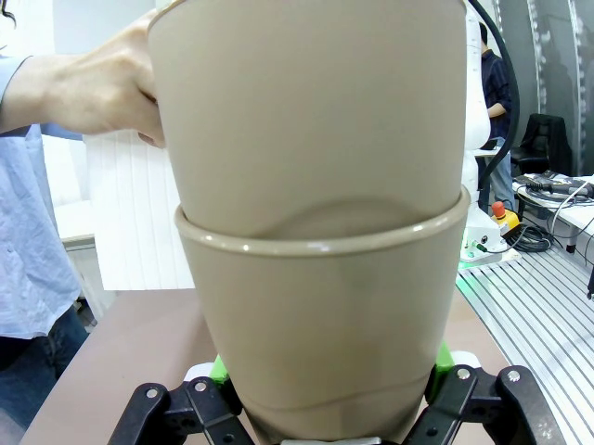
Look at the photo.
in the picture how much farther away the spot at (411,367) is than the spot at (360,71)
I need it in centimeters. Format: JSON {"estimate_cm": 3.1}
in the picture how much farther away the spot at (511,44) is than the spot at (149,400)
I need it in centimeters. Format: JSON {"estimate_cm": 255.3}
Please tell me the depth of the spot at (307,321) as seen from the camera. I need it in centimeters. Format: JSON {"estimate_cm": 6.8}
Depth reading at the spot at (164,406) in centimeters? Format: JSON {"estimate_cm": 8.7}
